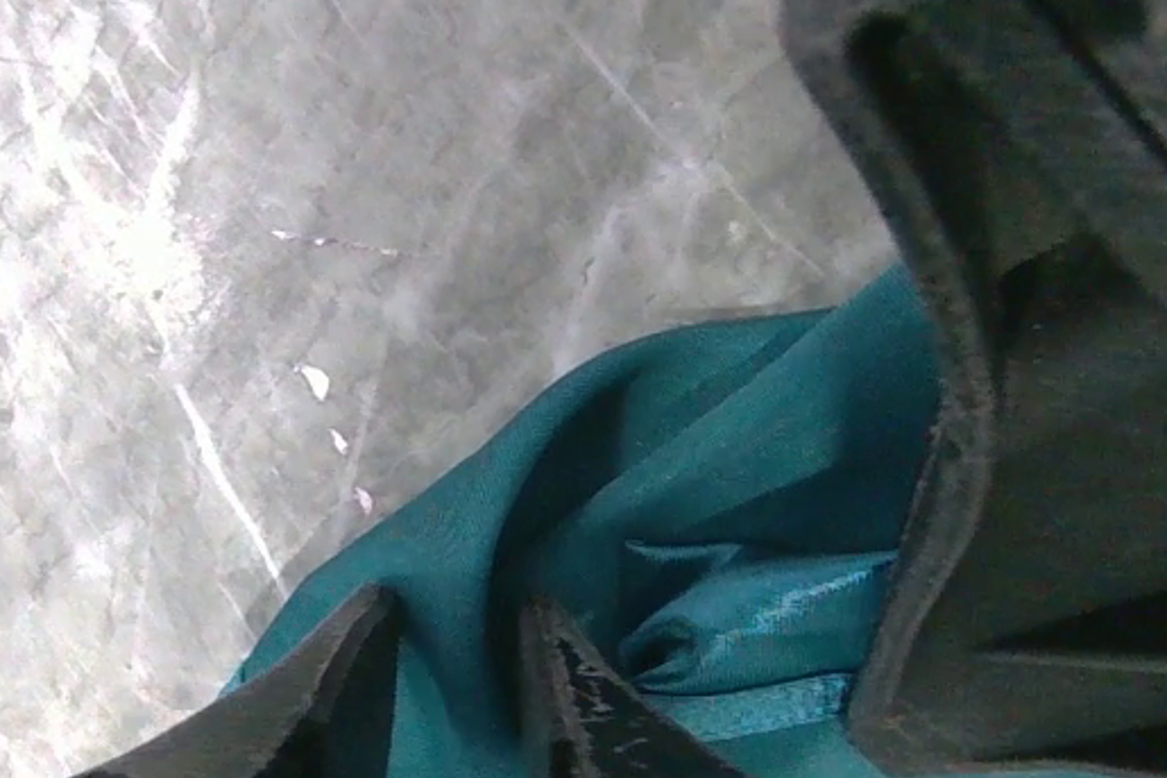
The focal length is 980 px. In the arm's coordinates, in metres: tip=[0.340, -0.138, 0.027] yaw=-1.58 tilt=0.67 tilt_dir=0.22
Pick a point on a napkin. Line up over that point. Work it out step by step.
Napkin: at (674, 461)
Going straight down, the gripper lands at: (456, 603)
Error right in the picture ~ 0.032 m
Error up in the picture ~ 0.023 m
Picture right, in the arm's axes = (cos(yaw), sin(yaw)) = (cos(-1.58), sin(-1.58)) = (-0.009, -1.000)
Picture up, in the arm's axes = (-sin(yaw), cos(yaw)) = (1.000, -0.009)
Move = error right * picture right + error up * picture up = 0.032 * (-0.009, -1.000) + 0.023 * (1.000, -0.009) = (0.023, -0.032) m
Goal = tip + move = (0.340, -0.138) + (0.023, -0.032) = (0.363, -0.170) m
Distance to move = sqrt(0.023**2 + (-0.032)**2) = 0.039 m
Lined up to begin with (within 0.02 m)? 0.039 >= 0.02, so no
